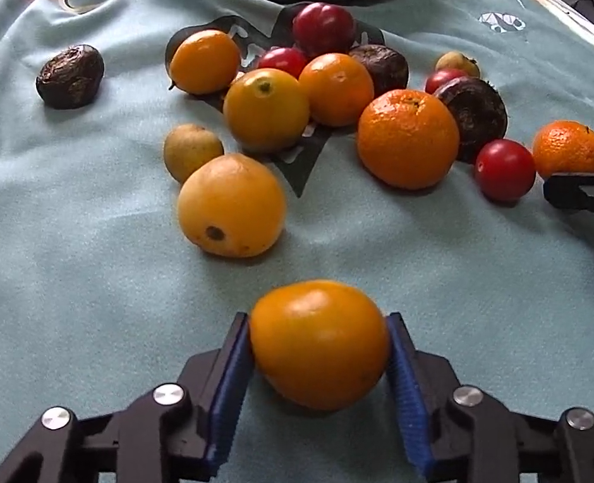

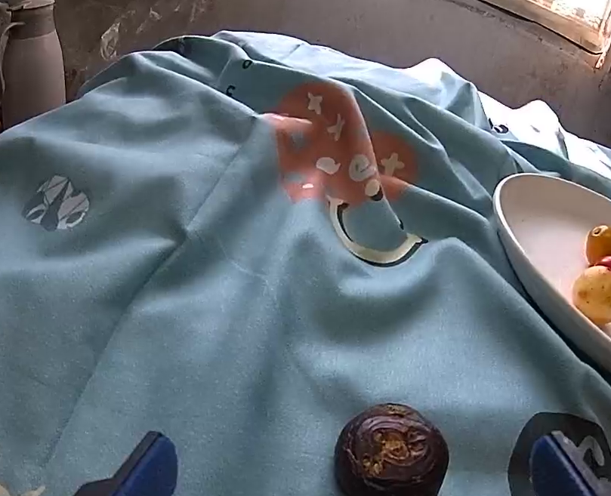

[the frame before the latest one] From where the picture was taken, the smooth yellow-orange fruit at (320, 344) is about 97 millimetres away.
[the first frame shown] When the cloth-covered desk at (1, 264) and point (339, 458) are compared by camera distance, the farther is the cloth-covered desk at (1, 264).
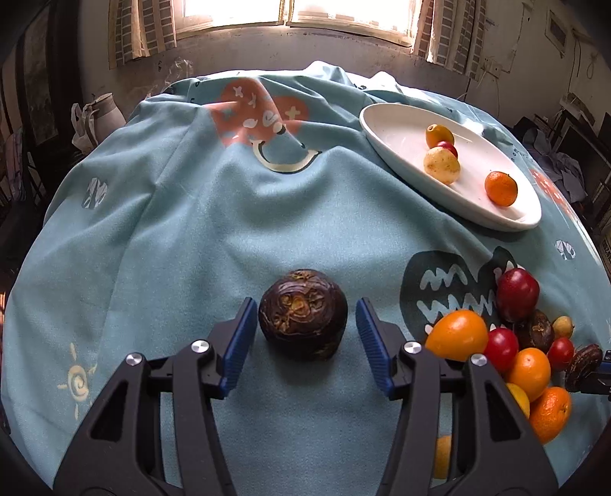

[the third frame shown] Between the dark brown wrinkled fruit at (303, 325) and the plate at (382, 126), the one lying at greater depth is the plate.
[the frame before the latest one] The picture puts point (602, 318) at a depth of 249 millimetres.
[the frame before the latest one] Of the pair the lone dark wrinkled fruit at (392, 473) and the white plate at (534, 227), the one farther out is the white plate.
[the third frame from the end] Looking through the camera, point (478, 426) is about 63 millimetres away.
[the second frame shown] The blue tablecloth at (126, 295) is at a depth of 202 millimetres.
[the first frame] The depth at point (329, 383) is 97 millimetres.
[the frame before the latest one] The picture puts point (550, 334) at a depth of 218 millimetres.
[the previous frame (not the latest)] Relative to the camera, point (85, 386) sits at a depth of 168 millimetres.
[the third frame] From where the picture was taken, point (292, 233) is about 156 millimetres away.
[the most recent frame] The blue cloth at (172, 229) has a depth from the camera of 135 millimetres.
